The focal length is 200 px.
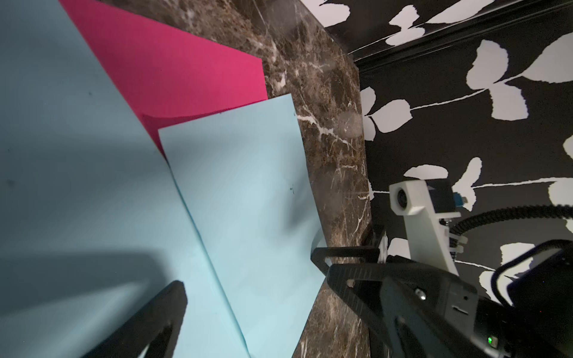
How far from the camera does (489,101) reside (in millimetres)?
442

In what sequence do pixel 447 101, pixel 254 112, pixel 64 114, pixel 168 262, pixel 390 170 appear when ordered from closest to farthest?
pixel 64 114, pixel 168 262, pixel 254 112, pixel 447 101, pixel 390 170

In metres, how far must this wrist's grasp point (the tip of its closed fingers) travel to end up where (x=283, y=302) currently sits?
0.104

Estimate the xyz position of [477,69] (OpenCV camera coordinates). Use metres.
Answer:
(0.438, -0.216, 0.445)

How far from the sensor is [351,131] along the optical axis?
1.356 feet

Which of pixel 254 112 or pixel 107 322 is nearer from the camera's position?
pixel 107 322

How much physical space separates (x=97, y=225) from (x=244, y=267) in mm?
89

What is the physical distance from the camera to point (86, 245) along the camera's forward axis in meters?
0.077

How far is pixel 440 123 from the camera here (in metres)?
0.495

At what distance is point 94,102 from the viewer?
81mm

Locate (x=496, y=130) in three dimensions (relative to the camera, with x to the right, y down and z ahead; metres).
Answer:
(0.476, -0.090, 0.443)

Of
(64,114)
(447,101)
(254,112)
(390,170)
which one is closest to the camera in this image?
(64,114)

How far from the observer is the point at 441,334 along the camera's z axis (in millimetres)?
62

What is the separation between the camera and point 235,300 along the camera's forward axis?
135 mm

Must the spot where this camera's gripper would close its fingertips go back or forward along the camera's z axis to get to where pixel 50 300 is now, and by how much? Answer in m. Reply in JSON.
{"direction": "back", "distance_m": 0.026}

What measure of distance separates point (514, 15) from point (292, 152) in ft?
1.815

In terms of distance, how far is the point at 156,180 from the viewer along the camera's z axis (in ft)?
0.324

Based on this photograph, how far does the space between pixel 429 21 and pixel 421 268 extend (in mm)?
486

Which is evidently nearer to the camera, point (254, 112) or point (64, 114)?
point (64, 114)

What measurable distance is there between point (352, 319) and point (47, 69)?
433mm

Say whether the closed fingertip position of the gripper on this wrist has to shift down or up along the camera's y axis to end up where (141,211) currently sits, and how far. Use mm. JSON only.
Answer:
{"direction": "up", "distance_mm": 34}

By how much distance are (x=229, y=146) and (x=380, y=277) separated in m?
0.134

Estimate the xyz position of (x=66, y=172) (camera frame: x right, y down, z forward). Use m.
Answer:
(-0.079, 0.000, 0.074)

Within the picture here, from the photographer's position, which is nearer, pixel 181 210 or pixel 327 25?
pixel 181 210

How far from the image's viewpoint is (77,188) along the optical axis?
76mm

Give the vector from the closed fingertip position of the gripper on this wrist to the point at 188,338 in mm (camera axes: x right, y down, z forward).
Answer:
(-50, 32, 12)
